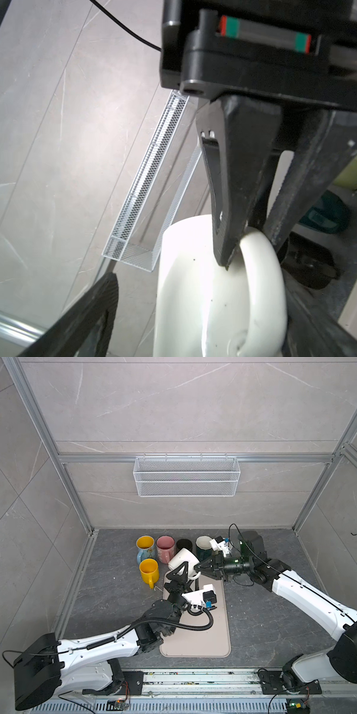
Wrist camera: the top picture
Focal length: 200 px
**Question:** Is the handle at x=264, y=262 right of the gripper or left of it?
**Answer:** right

